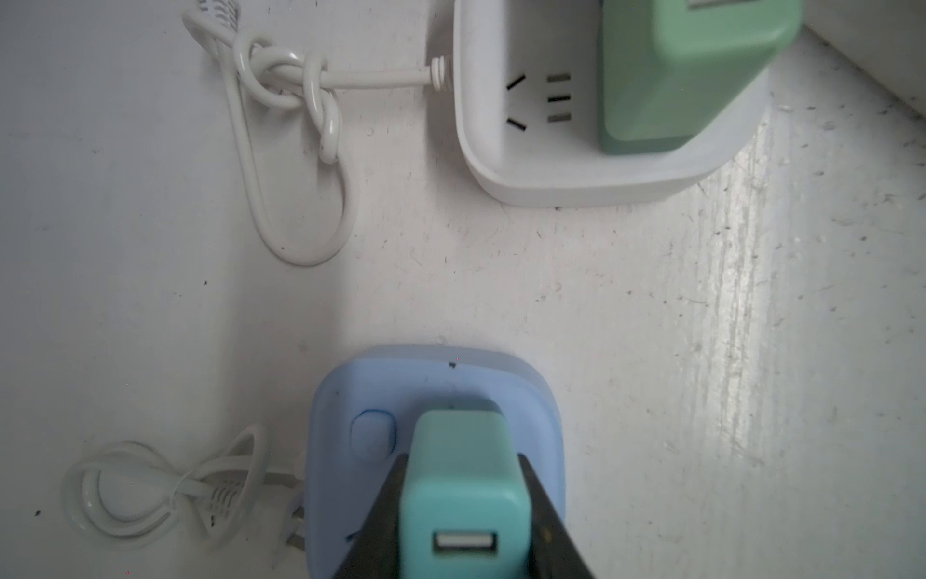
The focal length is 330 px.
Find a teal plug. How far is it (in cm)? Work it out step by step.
Position in the image: (464, 507)
Endpoints: (401, 494), (528, 494)
Apparent size = 528 - 401 = 127 px
Real size: about 2.6 cm
Distance from the camera = focal length * real size / apparent size = 330 * 2.6 / 127 = 6.8 cm
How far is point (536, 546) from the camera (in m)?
0.065
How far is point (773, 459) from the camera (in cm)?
12.1
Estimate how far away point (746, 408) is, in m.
0.123
